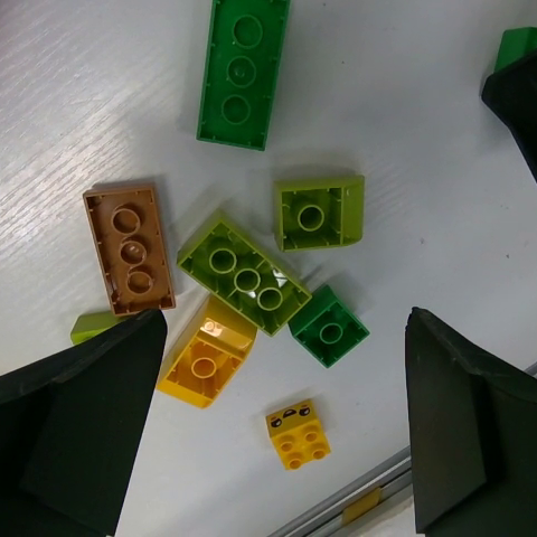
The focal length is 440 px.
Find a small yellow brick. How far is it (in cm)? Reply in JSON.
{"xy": [298, 433], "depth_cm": 26.7}
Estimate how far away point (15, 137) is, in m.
0.193
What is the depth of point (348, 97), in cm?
21.4
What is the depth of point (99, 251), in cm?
20.7
